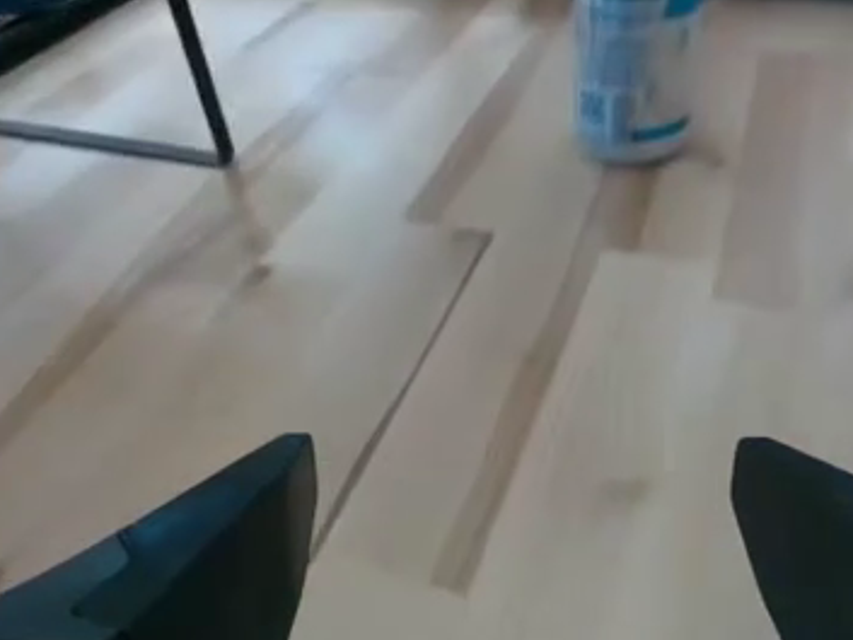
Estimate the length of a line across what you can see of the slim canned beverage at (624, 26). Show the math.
True size ≈ 4.8 cm
Edges: (576, 26), (697, 26)
Apparent size = 697 - 576 = 121 px
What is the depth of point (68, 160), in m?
0.403
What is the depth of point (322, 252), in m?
0.323
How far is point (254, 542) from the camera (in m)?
0.082
